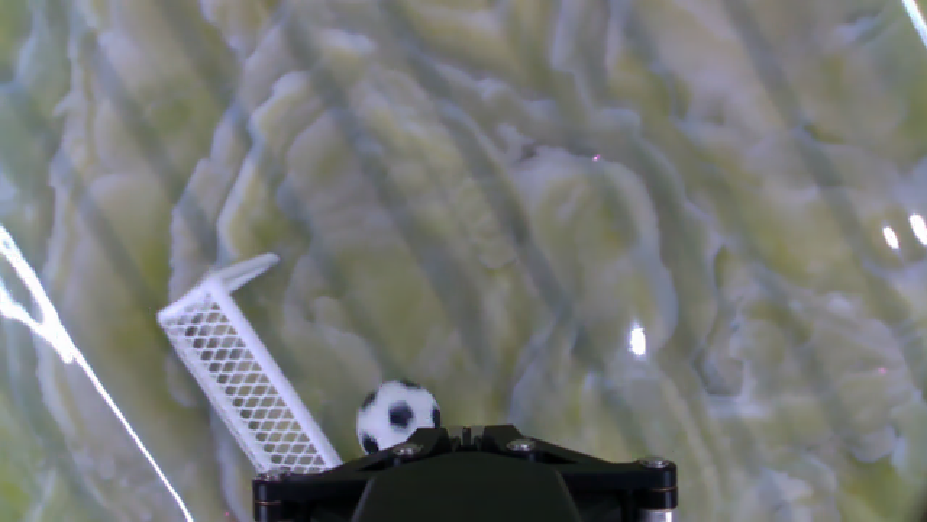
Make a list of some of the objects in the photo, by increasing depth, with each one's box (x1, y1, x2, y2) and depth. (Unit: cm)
- black and white soccer ball: [356, 380, 440, 454], 28.6 cm
- white toy soccer goal: [158, 254, 342, 474], 29.2 cm

